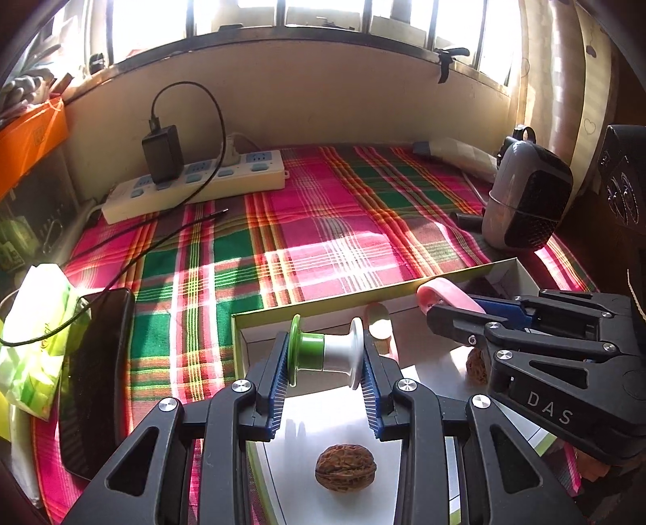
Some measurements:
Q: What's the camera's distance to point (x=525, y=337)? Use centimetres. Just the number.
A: 8
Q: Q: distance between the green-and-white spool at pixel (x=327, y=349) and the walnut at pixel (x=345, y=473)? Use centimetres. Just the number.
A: 6
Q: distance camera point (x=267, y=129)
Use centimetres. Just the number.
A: 35
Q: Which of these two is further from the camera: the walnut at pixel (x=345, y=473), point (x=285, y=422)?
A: point (x=285, y=422)
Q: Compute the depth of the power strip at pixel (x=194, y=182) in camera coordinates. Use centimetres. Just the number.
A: 25
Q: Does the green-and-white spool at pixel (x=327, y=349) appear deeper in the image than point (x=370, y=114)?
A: No
